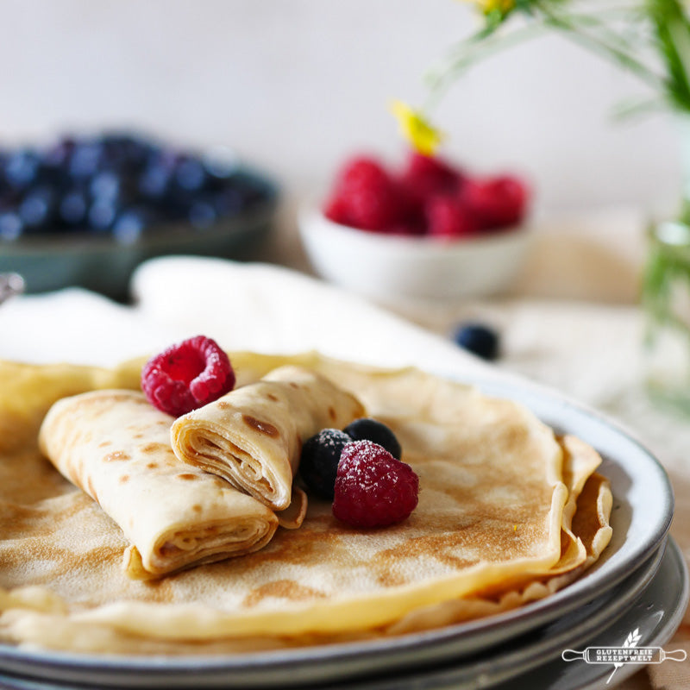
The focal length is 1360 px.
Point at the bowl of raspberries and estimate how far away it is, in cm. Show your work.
Position in the image: (418, 229)
Edges: (301, 229), (527, 229)
Size in pixels = 527 - 301 = 226 px
True size ≈ 10.0 cm
Distance = focal length * true size / size in pixels = 1360 * 10.0 / 226 = 60.2 cm
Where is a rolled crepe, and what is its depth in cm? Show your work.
Position in the image: (149, 485)
Edges: (53, 405), (241, 554)
Size in pixels = sqrt((241 - 53)^2 + (554 - 405)^2) = 240 px
True size ≈ 5.8 cm
Distance = focal length * true size / size in pixels = 1360 * 5.8 / 240 = 32.9 cm
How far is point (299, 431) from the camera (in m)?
0.356
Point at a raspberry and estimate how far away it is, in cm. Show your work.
Position in the image: (187, 376)
Edges: (144, 392), (229, 360)
Size in pixels = sqrt((229 - 144)^2 + (392 - 360)^2) = 91 px
True size ≈ 2.4 cm
Distance = focal length * true size / size in pixels = 1360 * 2.4 / 91 = 35.9 cm
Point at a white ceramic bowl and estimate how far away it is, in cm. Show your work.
Position in the image: (411, 260)
Edges: (306, 252), (520, 269)
Size in pixels = sqrt((520 - 306)^2 + (269 - 252)^2) = 215 px
True size ≈ 9.4 cm
Distance = focal length * true size / size in pixels = 1360 * 9.4 / 215 = 59.5 cm
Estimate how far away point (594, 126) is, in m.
0.732
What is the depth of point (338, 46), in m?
0.738
